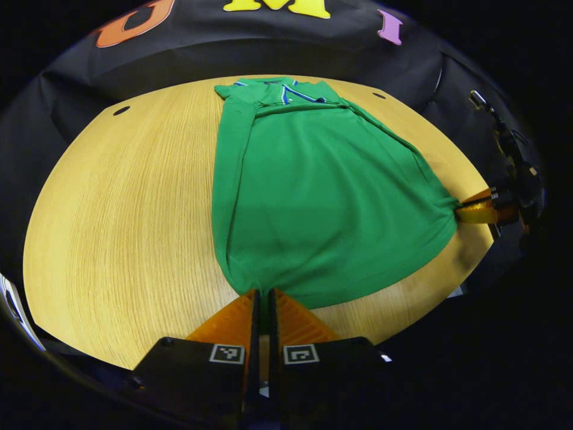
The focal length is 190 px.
[request] Camera distance of the spot at [133, 307]?
[reply] ~0.104 m
[request] For the log: distance between the spot at [308, 102] and the spot at [365, 298]?
[reply] ~0.363 m
[request] Depth-wise, the spot at [308, 102] or the spot at [365, 298]: which comes first?
[reply] the spot at [365, 298]
[request] What distance is the spot at [385, 313] from the camera at?
[reply] ~0.130 m
[request] In this picture, how far from the camera is the spot at [305, 267]?
[reply] ~0.144 m
[request] how far between the spot at [305, 267] and the spot at [133, 307]
[reply] ~0.154 m
[request] For the log: distance between the spot at [204, 231] and the spot at [385, 313]?
[reply] ~0.182 m
[request] Determine whether the spot at [204, 231] is positioned at a distance of less than 0.33 m from the camera.
[reply] yes
